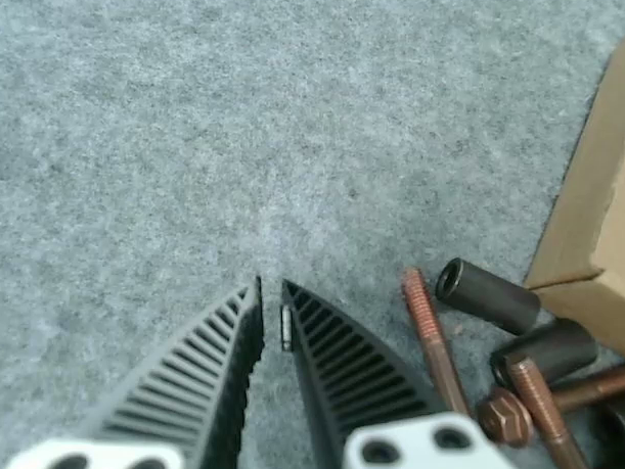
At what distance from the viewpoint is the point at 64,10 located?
0.19 m

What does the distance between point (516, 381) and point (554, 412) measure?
0.049 ft

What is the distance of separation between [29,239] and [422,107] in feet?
0.53

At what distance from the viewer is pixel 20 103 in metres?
0.17

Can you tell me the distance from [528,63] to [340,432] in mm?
206

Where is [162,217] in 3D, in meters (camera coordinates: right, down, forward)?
(-0.054, -0.006, 0.168)

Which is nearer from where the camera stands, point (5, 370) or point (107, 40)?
point (5, 370)

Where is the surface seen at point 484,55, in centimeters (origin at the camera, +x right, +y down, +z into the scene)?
(8.0, -8.3, 21.7)

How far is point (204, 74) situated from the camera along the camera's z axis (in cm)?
19.2

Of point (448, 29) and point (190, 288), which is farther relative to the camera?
point (448, 29)

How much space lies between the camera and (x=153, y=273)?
0.527 feet

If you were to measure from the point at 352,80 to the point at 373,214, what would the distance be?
6.2cm

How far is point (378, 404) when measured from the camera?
3.35 inches

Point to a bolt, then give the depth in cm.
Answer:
(429, 335), 15.9 cm

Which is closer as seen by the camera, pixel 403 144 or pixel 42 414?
pixel 42 414

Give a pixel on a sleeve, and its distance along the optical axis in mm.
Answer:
(487,296), 161 mm

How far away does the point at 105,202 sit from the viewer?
16.6cm

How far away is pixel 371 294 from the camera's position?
0.17 m

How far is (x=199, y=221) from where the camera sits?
0.17 meters
